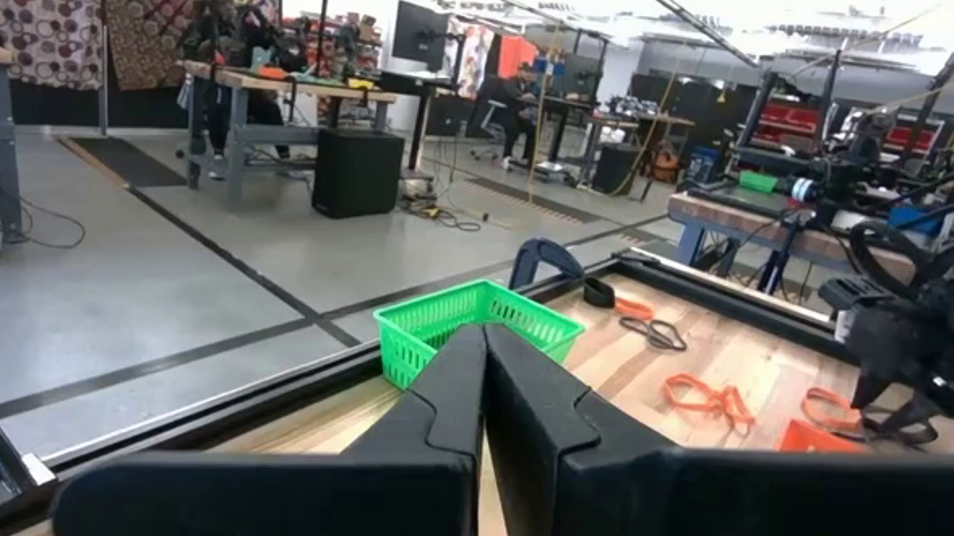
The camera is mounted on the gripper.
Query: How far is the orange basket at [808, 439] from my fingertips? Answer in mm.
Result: 362 millimeters
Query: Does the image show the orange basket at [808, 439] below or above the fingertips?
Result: below
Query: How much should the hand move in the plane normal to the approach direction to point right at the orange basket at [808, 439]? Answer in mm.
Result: right 243 millimeters, then down 183 millimeters
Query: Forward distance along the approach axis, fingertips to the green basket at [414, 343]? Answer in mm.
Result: 239 millimeters
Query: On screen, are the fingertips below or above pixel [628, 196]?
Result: below
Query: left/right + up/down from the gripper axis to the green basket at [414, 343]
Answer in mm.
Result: left 28 millimeters, then down 132 millimeters
